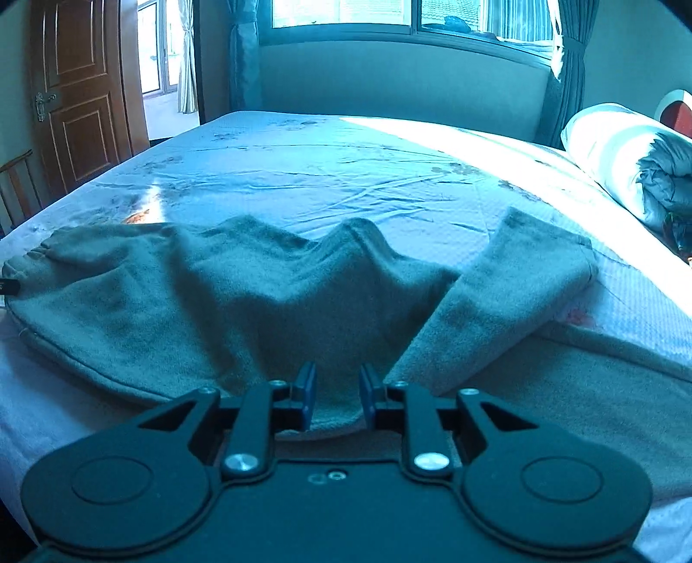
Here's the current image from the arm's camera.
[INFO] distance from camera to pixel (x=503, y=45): 45 inches
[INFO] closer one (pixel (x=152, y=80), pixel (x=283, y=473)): pixel (x=283, y=473)
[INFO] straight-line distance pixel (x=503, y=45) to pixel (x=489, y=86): 11 inches
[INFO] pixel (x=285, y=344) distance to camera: 9 inches
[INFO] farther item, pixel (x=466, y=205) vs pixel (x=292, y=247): pixel (x=466, y=205)
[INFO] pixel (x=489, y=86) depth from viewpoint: 50 inches
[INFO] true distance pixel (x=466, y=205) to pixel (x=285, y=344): 14 inches
